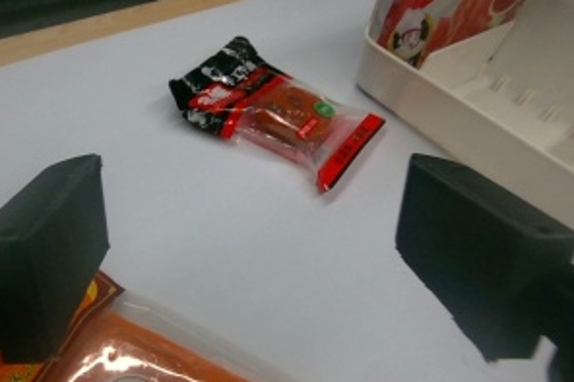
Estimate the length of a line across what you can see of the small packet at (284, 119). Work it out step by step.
Real size ≈ 15.3 cm
Opposite edges: (195, 68), (353, 160)
Size in the image = sqrt((353 - 195)^2 + (160 - 68)^2) = 183 px
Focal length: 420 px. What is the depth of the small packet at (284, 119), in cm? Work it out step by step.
Distance = focal length * real size / size in the image = 420 * 15.3 / 183 = 35.1 cm
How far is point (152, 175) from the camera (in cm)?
29.8
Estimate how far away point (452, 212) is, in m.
0.086
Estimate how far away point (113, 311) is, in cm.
22.8
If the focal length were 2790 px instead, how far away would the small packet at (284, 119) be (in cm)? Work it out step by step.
Distance = focal length * real size / size in the image = 2790 * 15.3 / 183 = 233.3 cm
